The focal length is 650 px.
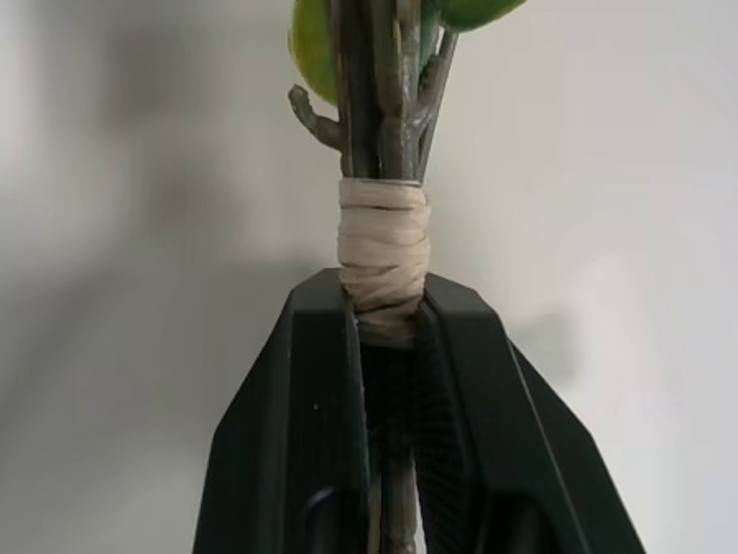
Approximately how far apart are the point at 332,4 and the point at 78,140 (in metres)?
0.055

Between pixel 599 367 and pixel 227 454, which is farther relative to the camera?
pixel 599 367

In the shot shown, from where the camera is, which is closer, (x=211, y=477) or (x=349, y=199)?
(x=211, y=477)

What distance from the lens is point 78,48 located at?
11.1 centimetres

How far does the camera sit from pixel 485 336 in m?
0.077

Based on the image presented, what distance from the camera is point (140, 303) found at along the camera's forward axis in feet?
0.365

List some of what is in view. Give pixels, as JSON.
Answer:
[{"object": "beige tie", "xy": [383, 245]}]

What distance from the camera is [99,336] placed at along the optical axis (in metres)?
0.110

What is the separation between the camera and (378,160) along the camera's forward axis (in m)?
0.088

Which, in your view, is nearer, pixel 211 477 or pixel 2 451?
pixel 211 477

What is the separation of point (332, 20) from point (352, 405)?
5.1 centimetres

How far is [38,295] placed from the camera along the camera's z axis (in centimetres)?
10.9

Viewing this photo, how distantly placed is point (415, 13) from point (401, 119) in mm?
14

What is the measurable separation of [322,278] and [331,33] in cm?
3.4

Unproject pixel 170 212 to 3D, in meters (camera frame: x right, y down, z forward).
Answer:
(-0.035, -0.011, 0.113)

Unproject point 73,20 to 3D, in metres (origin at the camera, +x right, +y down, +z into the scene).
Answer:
(-0.053, -0.046, 0.111)

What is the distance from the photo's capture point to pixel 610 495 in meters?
0.065

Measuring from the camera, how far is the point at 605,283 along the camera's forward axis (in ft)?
0.415
